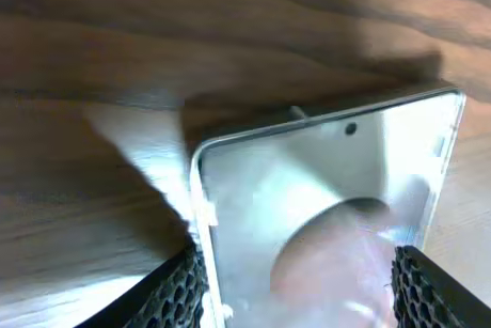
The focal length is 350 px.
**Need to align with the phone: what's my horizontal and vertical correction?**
right: 0.8 centimeters / up: 2.5 centimeters

